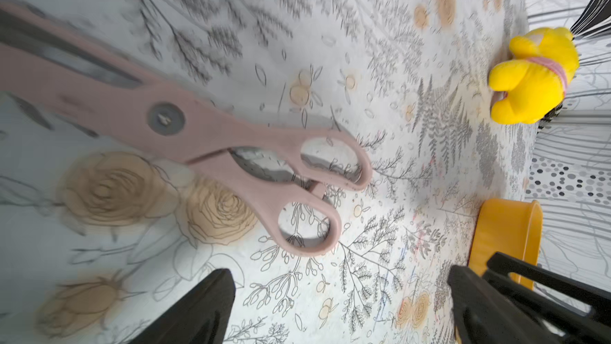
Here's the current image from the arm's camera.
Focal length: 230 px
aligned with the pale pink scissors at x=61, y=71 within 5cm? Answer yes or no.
no
